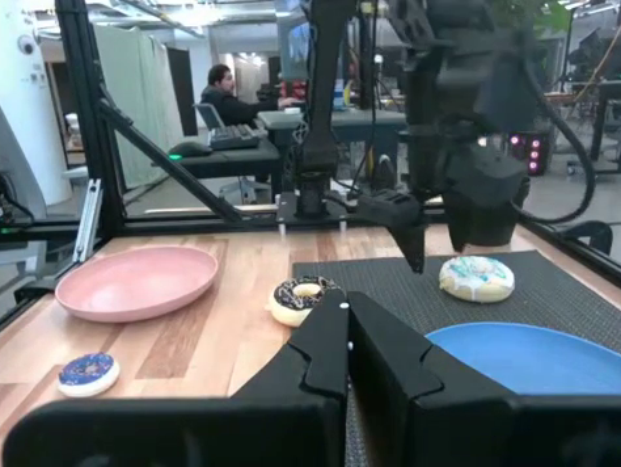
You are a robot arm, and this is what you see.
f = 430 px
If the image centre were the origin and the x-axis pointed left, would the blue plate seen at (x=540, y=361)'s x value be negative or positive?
negative
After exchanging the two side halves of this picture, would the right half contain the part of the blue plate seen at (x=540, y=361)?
no
